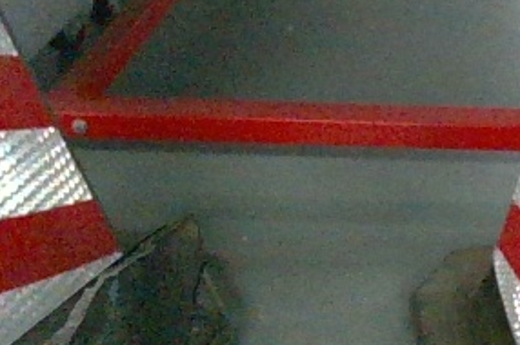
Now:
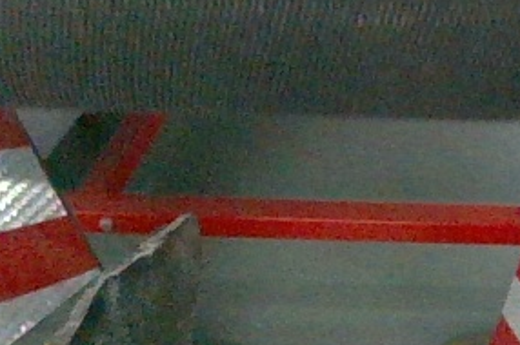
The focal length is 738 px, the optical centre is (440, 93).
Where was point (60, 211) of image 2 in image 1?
[8, 45]
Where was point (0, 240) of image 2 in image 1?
out of view
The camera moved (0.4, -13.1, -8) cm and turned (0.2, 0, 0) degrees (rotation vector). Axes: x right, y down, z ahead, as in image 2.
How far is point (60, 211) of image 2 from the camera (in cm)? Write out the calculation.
Same point in image 1: (8, 45)
Lens distortion: small
Without the rotation = (8, 45) rotated by (-0.2, 0, 0) degrees = (8, 48)
Parallax in y = 48 - 211 = -163 px
Pixels from centre = 48 - 93 = -45 px
Depth = (focal length * move down - pixels from centre * move ahead) / parallax = (738 * (-13.1) - (-45) * (-8)) / (-163) = (-9667.8 - 360) / (-163) = -10027.8 / (-163) = 61.5 cm
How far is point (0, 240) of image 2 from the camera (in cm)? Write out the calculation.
Same point in image 1: out of view, so can't triangulate
Depth by eye: about 55.8 cm
